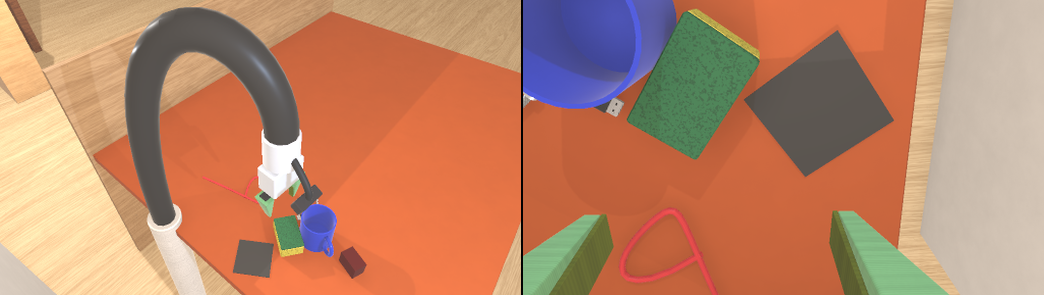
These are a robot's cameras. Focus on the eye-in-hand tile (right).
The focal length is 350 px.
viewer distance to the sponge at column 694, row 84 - 23.4cm
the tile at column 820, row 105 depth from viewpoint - 28.6cm
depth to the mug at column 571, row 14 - 24.3cm
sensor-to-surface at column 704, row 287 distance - 36.3cm
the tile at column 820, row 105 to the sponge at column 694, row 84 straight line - 10.5cm
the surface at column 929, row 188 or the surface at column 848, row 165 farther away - the surface at column 929, row 188
